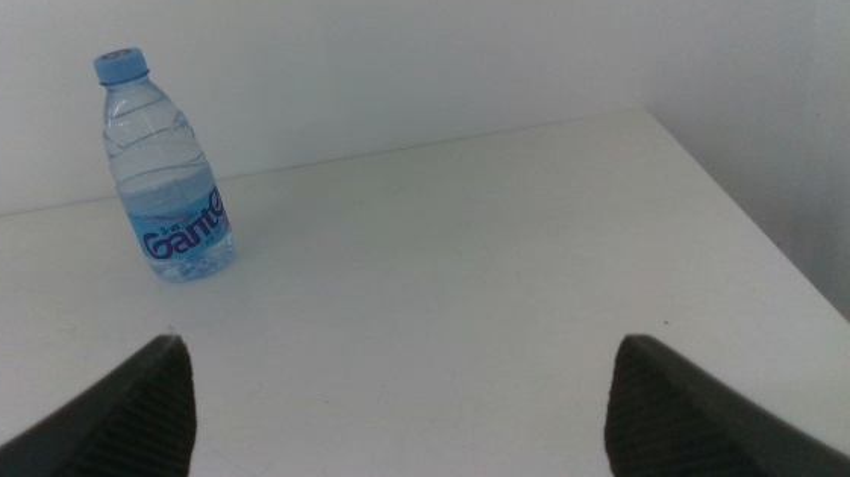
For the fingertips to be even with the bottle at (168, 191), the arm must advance 13.5 in.
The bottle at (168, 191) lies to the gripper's left.
